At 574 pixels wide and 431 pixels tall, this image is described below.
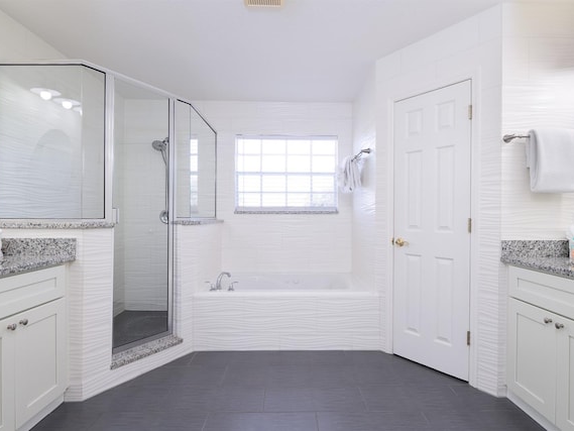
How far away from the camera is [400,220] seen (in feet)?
7.93

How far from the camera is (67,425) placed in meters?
1.68

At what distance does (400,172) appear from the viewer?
2413mm

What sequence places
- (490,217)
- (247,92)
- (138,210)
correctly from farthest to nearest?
(247,92) > (138,210) > (490,217)

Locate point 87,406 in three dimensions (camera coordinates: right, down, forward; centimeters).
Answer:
(-113, 108, 184)

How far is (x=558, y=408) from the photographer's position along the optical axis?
145 centimetres

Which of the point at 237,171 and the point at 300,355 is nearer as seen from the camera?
the point at 300,355

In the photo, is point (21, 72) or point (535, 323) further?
point (21, 72)

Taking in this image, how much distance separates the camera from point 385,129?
8.25ft

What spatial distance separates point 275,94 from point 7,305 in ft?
9.22

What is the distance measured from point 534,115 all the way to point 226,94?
8.98 feet

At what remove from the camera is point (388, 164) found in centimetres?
248

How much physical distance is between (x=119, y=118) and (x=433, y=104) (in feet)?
7.16

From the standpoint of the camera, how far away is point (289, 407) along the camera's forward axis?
1796mm

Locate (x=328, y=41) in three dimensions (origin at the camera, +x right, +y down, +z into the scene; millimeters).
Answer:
(309, -1283, 2335)

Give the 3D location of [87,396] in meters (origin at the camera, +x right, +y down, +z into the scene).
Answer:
(-1.18, 1.07, 1.91)

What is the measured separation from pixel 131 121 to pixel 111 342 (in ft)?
4.90

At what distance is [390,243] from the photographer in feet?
8.15

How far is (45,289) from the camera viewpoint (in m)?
1.70

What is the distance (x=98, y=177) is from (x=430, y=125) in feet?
7.47

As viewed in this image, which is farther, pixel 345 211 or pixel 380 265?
pixel 345 211

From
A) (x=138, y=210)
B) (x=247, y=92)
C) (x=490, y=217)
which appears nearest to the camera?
(x=490, y=217)

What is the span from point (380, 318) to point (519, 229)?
46.4 inches
